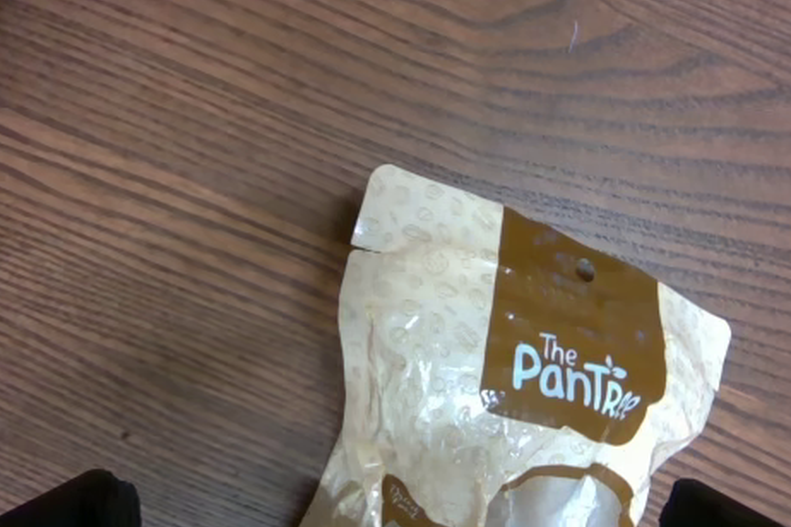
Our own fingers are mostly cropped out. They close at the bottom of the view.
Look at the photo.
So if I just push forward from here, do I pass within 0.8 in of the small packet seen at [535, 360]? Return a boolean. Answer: False
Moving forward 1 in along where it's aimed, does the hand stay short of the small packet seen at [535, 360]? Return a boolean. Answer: True
